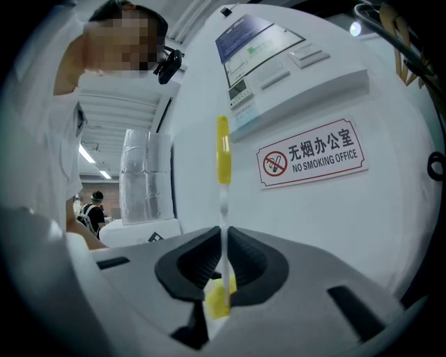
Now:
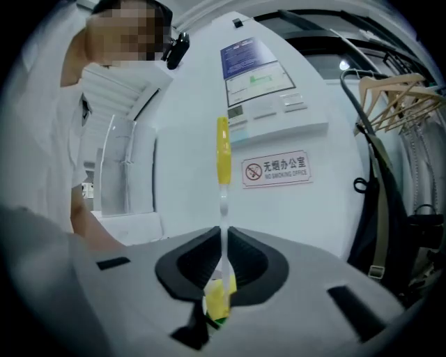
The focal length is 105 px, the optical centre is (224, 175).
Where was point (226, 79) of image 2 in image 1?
[223, 62]
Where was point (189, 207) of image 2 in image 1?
[204, 214]
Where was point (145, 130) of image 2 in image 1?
[162, 138]
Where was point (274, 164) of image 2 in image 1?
[305, 148]
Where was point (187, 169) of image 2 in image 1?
[199, 171]
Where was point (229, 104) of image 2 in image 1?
[230, 85]
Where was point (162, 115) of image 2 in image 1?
[176, 121]
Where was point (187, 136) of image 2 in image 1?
[197, 135]
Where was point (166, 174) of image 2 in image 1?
[183, 179]
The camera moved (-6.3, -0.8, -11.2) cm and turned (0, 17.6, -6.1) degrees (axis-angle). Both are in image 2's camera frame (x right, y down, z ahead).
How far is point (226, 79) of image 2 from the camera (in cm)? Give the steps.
Match in image 1: (223, 62)
Lens distortion: too large to triangulate
Estimated depth: about 45.7 cm
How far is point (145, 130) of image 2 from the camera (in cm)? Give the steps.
Match in image 1: (162, 138)
Lens distortion: too large to triangulate
Estimated depth: about 67.9 cm
